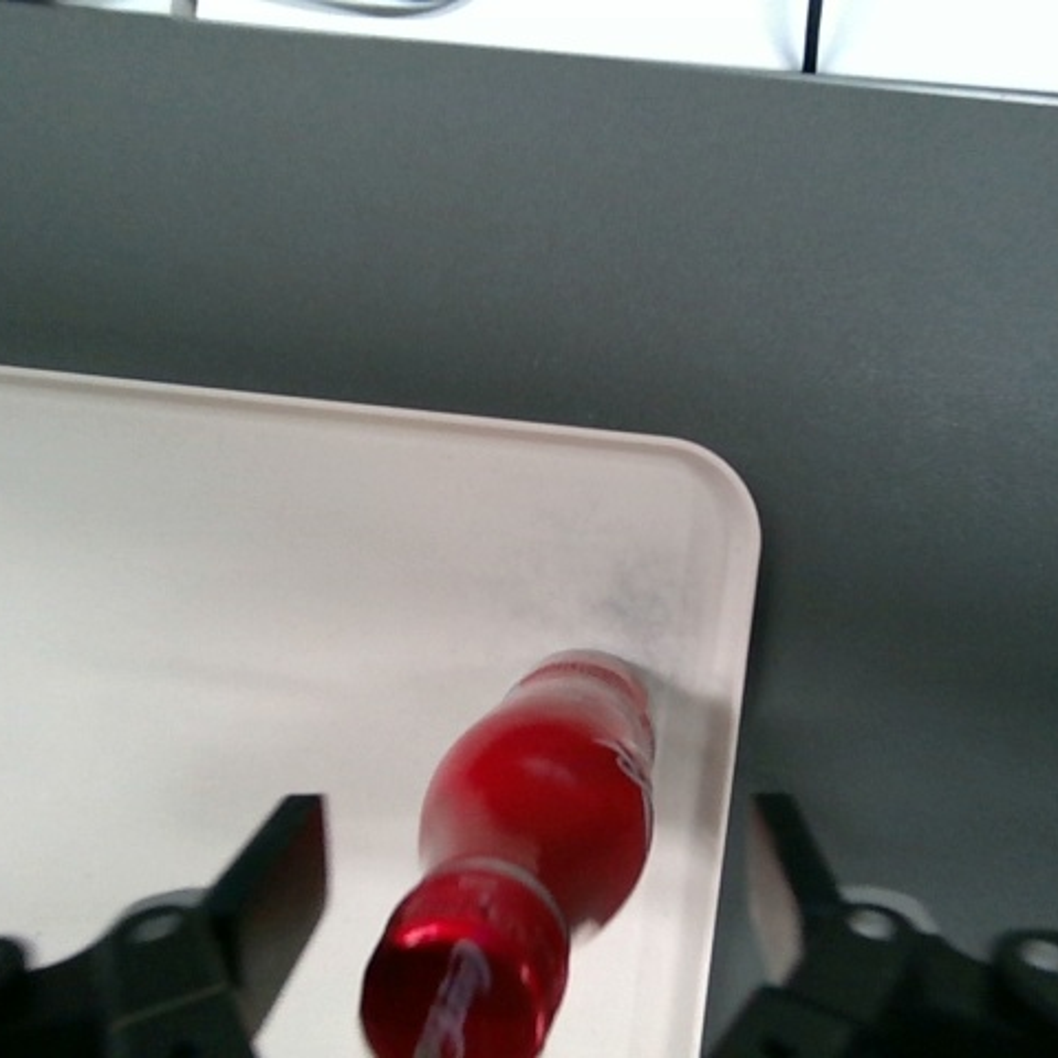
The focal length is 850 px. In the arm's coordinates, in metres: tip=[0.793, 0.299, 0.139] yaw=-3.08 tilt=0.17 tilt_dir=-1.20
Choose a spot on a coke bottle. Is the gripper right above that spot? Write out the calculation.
Coke bottle: at (538, 851)
Where the gripper would land: (528, 821)
Error right in the image: about 0.003 m
Error up in the image: about -0.005 m
Image right, in the arm's axes = (cos(yaw), sin(yaw)) = (cos(-3.08), sin(-3.08)) = (-0.998, -0.062)
Image up, in the arm's axes = (-sin(yaw), cos(yaw)) = (0.062, -0.998)
Move = error right * image right + error up * image up = 0.003 * (-0.998, -0.062) + (-0.005) * (0.062, -0.998) = (-0.003, 0.005) m
Target = tip + move = (0.793, 0.299) + (-0.003, 0.005) = (0.790, 0.304) m
Distance to move = sqrt((-0.003)^2 + 0.005^2) = 0.006 m
Lined up (within 0.02 m)? 0.006 < 0.02, so yes
